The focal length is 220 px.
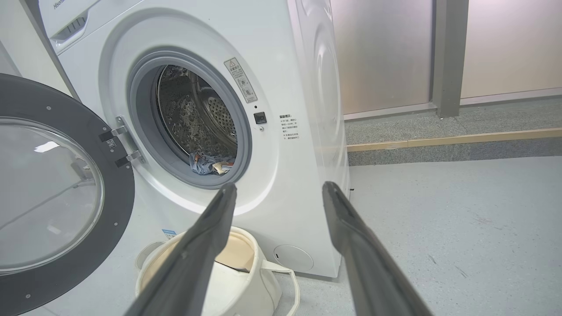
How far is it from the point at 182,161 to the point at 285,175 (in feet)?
1.15

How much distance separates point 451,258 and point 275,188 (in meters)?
0.53

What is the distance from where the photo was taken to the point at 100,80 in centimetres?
50.6

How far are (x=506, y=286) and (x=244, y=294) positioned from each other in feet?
1.97

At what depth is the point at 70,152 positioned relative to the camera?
0.46m

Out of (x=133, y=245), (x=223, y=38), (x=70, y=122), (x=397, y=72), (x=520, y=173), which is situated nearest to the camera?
(x=223, y=38)

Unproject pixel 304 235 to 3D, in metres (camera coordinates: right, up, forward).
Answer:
(0.062, -0.189, 0.521)

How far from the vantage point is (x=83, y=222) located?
48.4 centimetres

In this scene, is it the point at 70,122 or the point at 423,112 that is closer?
the point at 70,122

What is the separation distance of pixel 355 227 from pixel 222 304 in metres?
0.59

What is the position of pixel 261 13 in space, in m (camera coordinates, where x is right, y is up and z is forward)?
(-0.025, 0.216, 0.321)

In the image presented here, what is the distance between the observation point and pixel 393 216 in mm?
752

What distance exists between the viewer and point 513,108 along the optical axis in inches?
38.47

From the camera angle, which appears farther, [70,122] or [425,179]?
[425,179]

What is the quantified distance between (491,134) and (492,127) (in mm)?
74

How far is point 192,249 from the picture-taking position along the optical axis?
6.9 centimetres

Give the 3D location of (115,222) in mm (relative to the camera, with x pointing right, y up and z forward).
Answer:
(-419, -166, 546)

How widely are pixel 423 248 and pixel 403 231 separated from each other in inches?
3.14

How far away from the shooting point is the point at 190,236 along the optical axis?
75 millimetres

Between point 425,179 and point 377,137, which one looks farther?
point 377,137

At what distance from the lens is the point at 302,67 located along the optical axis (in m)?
0.35

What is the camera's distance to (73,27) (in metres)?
0.48

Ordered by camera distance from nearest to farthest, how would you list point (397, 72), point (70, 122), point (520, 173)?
point (70, 122) → point (520, 173) → point (397, 72)
